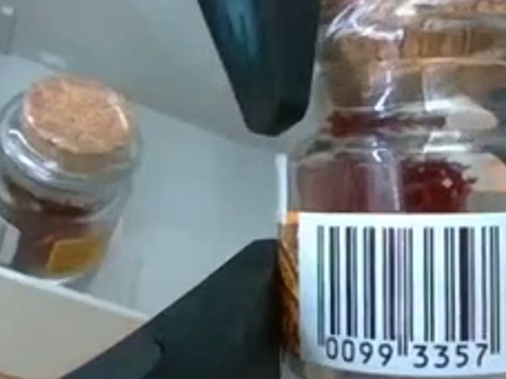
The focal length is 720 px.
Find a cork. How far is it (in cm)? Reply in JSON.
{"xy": [74, 123], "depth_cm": 18.7}
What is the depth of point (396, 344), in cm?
7.7
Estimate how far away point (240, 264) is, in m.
0.10
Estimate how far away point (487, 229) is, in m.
0.08
